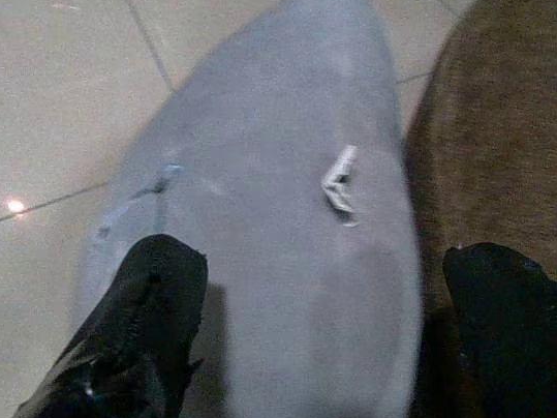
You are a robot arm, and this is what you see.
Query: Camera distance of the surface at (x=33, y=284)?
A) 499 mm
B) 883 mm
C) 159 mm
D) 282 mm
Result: A) 499 mm
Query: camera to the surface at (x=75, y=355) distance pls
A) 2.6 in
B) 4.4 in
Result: A) 2.6 in
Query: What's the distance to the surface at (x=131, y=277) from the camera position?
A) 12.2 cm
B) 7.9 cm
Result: B) 7.9 cm
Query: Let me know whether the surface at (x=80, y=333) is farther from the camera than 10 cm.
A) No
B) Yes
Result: A) No
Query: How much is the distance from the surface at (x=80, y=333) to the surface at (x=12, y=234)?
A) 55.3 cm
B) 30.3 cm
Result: A) 55.3 cm
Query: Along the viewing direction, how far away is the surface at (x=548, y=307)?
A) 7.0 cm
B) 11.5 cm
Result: A) 7.0 cm
